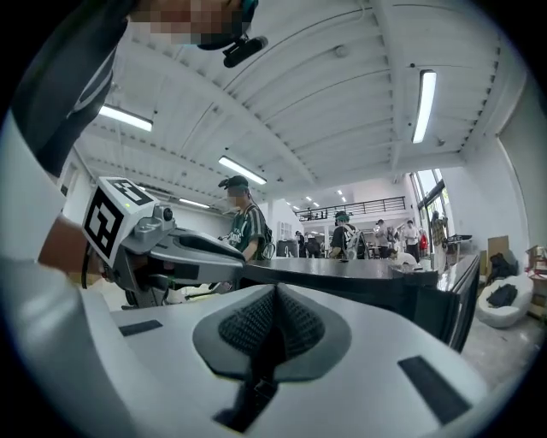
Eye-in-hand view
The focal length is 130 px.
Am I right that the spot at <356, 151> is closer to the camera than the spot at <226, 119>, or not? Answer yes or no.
No
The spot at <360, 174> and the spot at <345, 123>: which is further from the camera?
The spot at <360, 174>
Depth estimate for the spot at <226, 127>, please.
Roughly 1.95 m
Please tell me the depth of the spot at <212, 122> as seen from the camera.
Roughly 1.82 m
